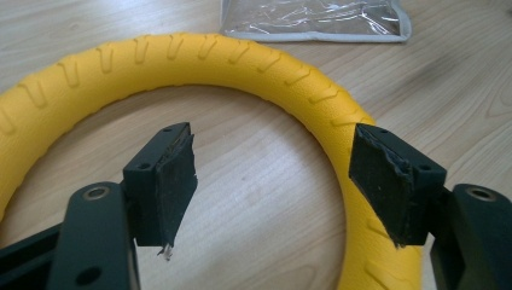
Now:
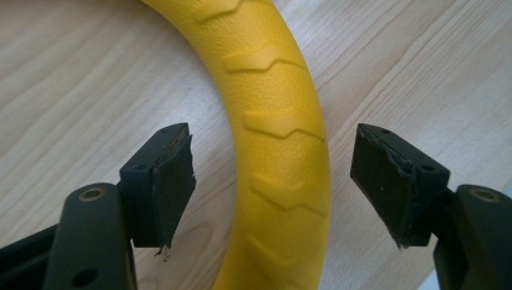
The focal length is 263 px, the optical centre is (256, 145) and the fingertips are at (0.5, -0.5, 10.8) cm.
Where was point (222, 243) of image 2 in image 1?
[324, 283]
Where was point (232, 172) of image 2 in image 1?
[337, 225]
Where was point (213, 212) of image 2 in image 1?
[316, 256]
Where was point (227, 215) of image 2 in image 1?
[329, 260]
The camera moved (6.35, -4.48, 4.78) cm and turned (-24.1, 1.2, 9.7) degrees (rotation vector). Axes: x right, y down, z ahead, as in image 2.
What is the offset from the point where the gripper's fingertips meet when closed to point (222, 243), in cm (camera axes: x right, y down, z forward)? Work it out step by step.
Match in image 1: (324, 283)
Lens distortion: small
Corrected for the turn = (324, 283) rotated by (24.1, -1.2, -9.7) degrees = (322, 151)
Disparity in x = 322 - 222 = 100 px
Pixels from centre = 322 - 256 = 66 px
Depth = (focal length * move right - pixels from centre * move ahead) / disparity = (263 * 6.35 - 66 * 4.78) / 100 = (1670.05 - 315.48) / 100 = 1354.57 / 100 = 13.5 cm
Right of the camera = (x - centre x) * depth / focal length = (222 - 256) * 13.5 / 263 = -1.7 cm
Down from the camera = (y - centre y) * depth / focal length = (243 - 145) * 13.5 / 263 = 5.0 cm
Offset = (right, down, depth) - fingertips = (-1.7, 5.0, 13.5) - (0.5, -0.5, 10.8) = (-2.2, 5.5, 2.7) cm
Would the fingertips close on that exact spot? no
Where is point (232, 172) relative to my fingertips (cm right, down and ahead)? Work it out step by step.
Match in image 1: (337, 225)
Lens distortion: small
Corrected for the turn = (337, 225) rotated by (24.1, -1.2, -9.7) degrees = (332, 98)
Disparity in x = 332 - 232 = 100 px
Pixels from centre = 332 - 256 = 76 px
Depth = (focal length * move right - pixels from centre * move ahead) / disparity = (263 * 6.35 - 76 * 4.78) / 100 = (1670.05 - 363.28) / 100 = 1306.77 / 100 = 13.1 cm
Right of the camera = (x - centre x) * depth / focal length = (232 - 256) * 13.1 / 263 = -1.2 cm
Down from the camera = (y - centre y) * depth / focal length = (172 - 145) * 13.1 / 263 = 1.3 cm
Offset = (right, down, depth) - fingertips = (-1.2, 1.3, 13.1) - (0.5, -0.5, 10.8) = (-1.7, 1.8, 2.3) cm
Would the fingertips close on that exact spot? no
